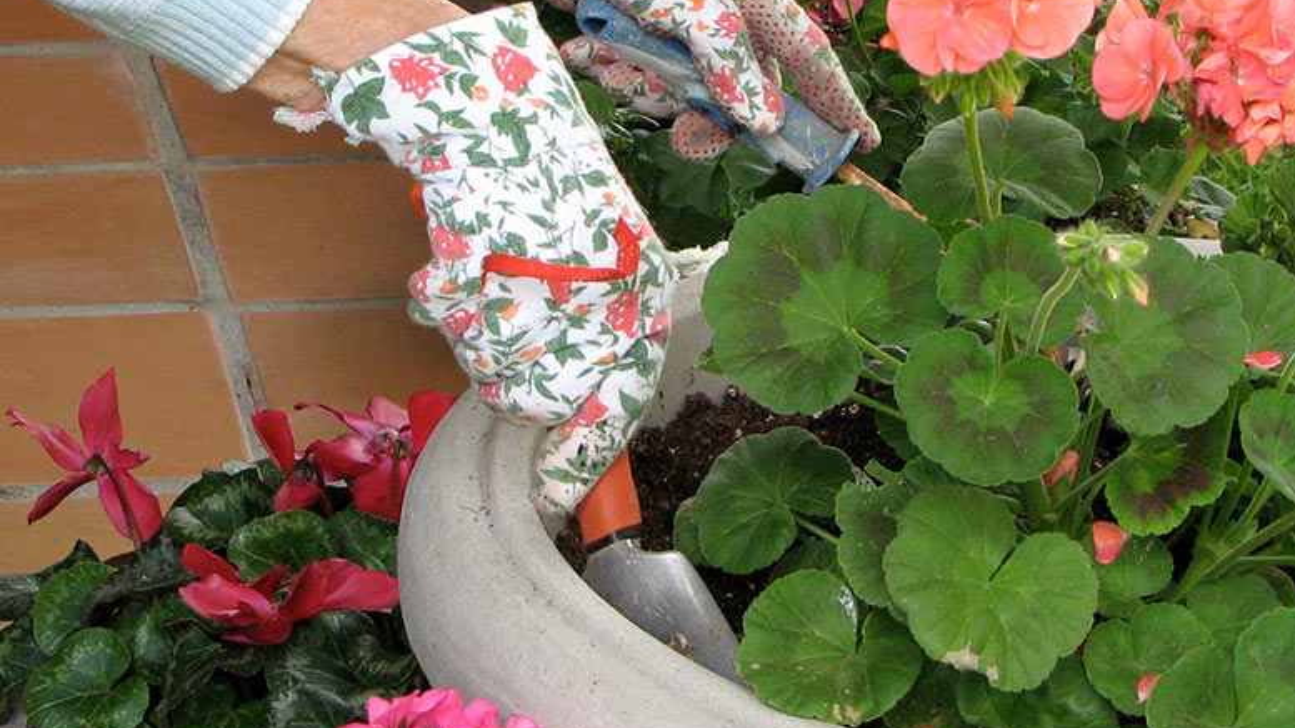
- need distance the green leafy plant at [1144, 400] to the hand trowel at [649, 575]
Answer in centimetres. Round it. Just the number.
= 22
- The floral gardening glove at [519, 237]: how wide, in centimetres? Round it. Just the number.
= 10
